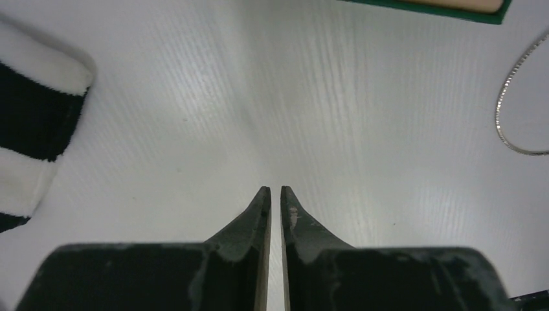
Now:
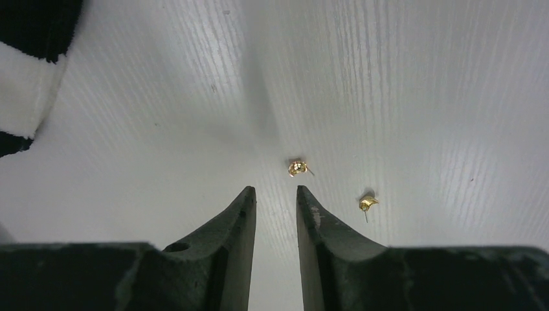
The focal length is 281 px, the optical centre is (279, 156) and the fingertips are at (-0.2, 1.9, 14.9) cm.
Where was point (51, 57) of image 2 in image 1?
[51, 158]
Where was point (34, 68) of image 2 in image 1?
[37, 166]
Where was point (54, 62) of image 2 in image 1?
[53, 161]
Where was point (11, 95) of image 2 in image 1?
[16, 186]
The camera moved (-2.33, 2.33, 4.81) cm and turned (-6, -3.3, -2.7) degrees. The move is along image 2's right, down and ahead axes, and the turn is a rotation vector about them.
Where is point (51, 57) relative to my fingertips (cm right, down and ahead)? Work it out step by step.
Same point in image 1: (51, 158)
Lens distortion: small
Without the rotation = (51, 158) rotated by (6, 3.3, 2.7) degrees = (76, 119)
Disparity in y = 119 - 57 = 62 px
Pixels from centre = 119 - 156 = -37 px
Depth = (focal length * move down - pixels from centre * move ahead) / disparity = (281 * 2.33 - (-37) * 4.81) / 62 = (654.73 - (-177.97)) / 62 = 832.7 / 62 = 13.4 cm
Right of the camera = (x - centre x) * depth / focal length = (51 - 279) * 13.4 / 281 = -10.9 cm
Down from the camera = (y - centre y) * depth / focal length = (57 - 156) * 13.4 / 281 = -4.7 cm
Offset = (right, down, depth) - fingertips = (-10.9, -4.7, 13.4) - (-0.2, 1.9, 14.9) = (-10.7, -6.6, -1.5) cm
Is that point where the fingertips would close? no
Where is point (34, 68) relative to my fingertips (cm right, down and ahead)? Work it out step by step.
Same point in image 1: (37, 166)
Lens distortion: small
Without the rotation = (37, 166) rotated by (6, 3.3, 2.7) degrees = (64, 126)
Disparity in y = 126 - 68 = 58 px
Pixels from centre = 126 - 156 = -30 px
Depth = (focal length * move down - pixels from centre * move ahead) / disparity = (281 * 2.33 - (-30) * 4.81) / 58 = (654.73 - (-144.3)) / 58 = 799.03 / 58 = 13.8 cm
Right of the camera: about -12.2 cm
Down from the camera: about -4.4 cm
Offset = (right, down, depth) - fingertips = (-12.2, -4.4, 13.8) - (-0.2, 1.9, 14.9) = (-12.0, -6.3, -1.1) cm
Is that point where the fingertips would close? no
